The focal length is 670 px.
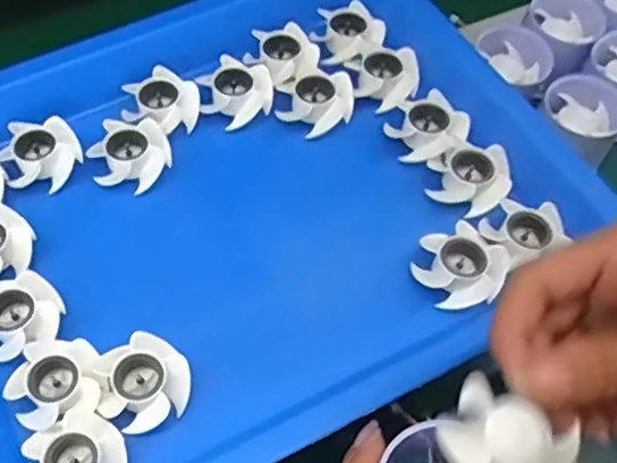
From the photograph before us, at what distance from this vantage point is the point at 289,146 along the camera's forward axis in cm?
39.2

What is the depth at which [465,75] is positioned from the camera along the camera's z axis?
1.298ft

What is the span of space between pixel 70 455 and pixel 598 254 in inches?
8.93

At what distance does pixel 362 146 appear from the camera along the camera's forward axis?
39.4 cm

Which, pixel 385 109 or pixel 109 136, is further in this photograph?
pixel 385 109

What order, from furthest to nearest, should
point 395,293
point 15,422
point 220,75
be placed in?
point 220,75
point 395,293
point 15,422

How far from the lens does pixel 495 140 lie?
1.251 feet

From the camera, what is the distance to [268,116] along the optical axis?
0.40m

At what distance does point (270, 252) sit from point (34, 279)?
127mm

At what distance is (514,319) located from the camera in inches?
9.32

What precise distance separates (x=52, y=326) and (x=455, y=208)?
8.50 inches

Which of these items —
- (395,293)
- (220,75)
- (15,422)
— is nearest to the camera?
(15,422)

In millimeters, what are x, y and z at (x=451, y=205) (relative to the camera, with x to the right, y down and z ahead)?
(76, -13, 365)

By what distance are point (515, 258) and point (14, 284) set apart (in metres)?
0.25

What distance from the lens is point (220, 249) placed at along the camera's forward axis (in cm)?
37.2

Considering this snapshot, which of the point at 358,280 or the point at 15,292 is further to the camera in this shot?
the point at 358,280

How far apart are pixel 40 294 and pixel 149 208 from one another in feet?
0.27

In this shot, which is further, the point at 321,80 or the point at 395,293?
the point at 321,80

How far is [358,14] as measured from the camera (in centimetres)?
43.0

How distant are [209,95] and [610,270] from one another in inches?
9.67

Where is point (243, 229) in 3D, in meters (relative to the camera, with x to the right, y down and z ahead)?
(-0.037, -0.001, 0.377)

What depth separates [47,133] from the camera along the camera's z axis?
1.187ft

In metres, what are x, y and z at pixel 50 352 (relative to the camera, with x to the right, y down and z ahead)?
(-0.119, 0.056, 0.295)
